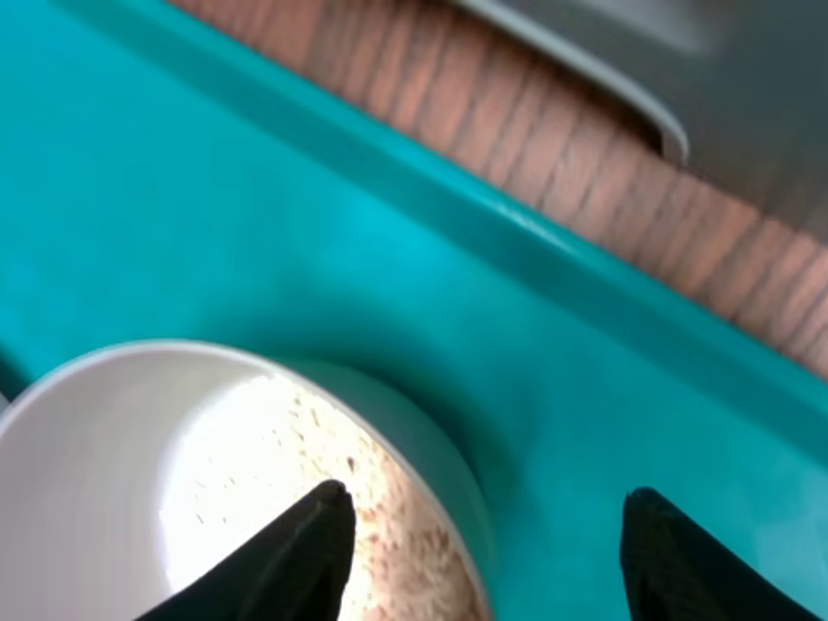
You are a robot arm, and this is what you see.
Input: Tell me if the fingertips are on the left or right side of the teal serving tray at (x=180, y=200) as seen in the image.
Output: Right
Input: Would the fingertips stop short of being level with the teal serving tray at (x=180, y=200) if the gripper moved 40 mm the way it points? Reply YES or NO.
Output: YES
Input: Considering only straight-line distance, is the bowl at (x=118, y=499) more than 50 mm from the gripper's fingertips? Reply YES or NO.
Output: YES
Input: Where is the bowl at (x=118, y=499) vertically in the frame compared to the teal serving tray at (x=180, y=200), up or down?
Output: Down
